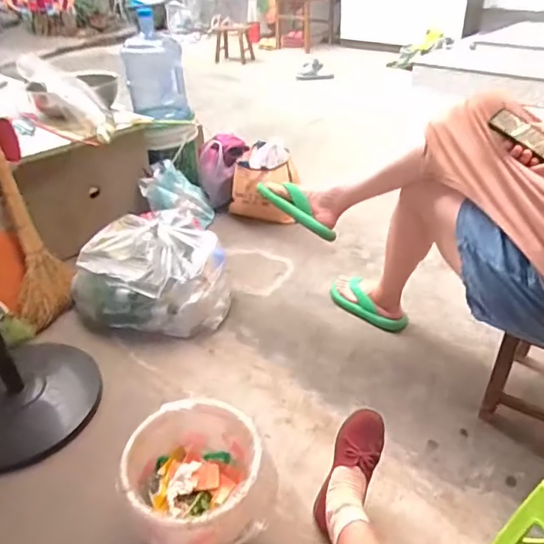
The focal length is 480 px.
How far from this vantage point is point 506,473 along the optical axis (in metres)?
1.038

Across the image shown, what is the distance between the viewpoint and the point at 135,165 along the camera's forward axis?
6.202 feet

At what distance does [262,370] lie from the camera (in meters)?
1.318

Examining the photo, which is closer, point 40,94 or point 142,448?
point 142,448

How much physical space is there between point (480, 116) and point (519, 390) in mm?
691

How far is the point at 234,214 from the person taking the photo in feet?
6.730

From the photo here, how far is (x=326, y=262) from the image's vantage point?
1.706 metres

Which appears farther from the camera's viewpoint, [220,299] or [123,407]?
[220,299]

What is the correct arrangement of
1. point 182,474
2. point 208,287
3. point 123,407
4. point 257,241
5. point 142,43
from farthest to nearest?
1. point 257,241
2. point 142,43
3. point 208,287
4. point 123,407
5. point 182,474

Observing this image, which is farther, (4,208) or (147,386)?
(4,208)

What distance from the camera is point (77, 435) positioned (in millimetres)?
1208

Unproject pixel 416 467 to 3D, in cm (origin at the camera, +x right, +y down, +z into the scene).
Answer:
(31.1, 42.3, 106.1)

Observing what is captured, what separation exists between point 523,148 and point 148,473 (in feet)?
3.014

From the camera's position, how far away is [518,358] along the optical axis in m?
1.263

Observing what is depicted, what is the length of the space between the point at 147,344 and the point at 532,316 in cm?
98.5

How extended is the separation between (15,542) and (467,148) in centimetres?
132.6

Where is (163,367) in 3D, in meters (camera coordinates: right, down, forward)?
(-0.302, 0.264, 1.341)

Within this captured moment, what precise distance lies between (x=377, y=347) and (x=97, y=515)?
846mm

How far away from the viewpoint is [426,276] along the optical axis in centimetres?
164.3

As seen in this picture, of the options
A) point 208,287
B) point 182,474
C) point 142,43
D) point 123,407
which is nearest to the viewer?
point 182,474

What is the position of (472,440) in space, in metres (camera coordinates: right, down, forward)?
(0.450, 0.378, 1.105)

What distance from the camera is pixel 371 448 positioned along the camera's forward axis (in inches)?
36.03

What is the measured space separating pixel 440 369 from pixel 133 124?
1296 millimetres
